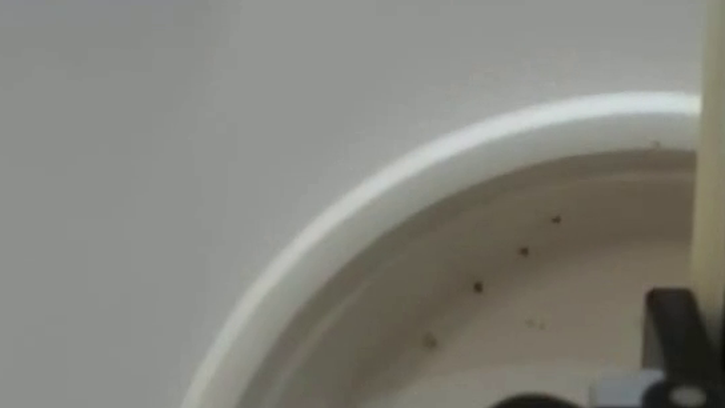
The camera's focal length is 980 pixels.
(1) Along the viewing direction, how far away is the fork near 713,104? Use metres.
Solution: 0.167
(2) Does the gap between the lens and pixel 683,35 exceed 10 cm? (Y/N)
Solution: Y
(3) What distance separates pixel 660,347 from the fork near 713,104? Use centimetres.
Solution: 5.0
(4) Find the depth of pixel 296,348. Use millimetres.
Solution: 220
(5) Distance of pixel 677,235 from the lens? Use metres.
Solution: 0.210
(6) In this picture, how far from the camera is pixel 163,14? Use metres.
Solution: 0.244
